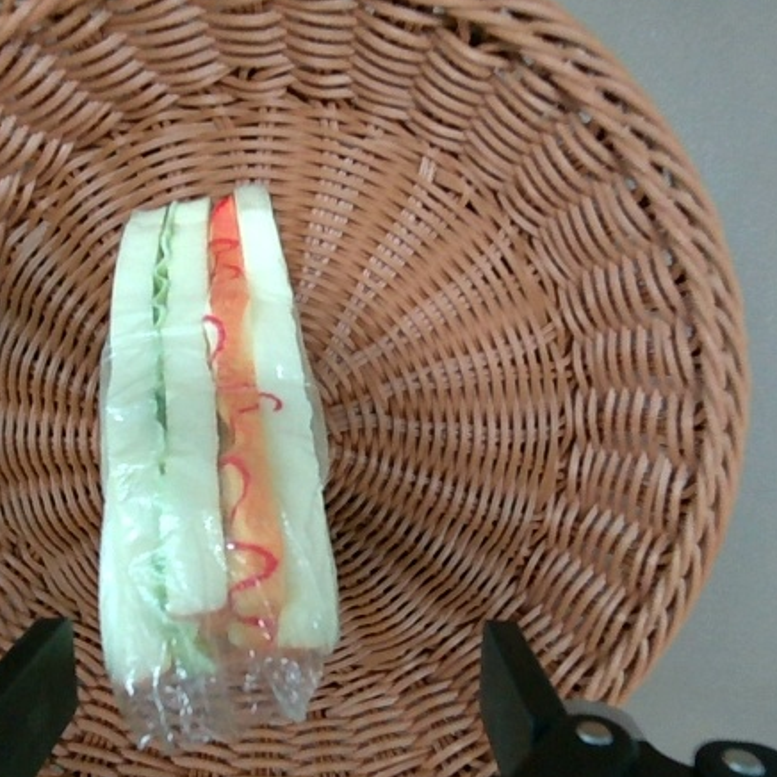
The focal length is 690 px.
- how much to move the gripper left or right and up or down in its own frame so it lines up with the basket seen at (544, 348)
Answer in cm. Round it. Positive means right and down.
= (9, -6)
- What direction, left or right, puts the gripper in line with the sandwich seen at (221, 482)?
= left
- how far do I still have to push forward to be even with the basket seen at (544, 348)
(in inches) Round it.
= 4
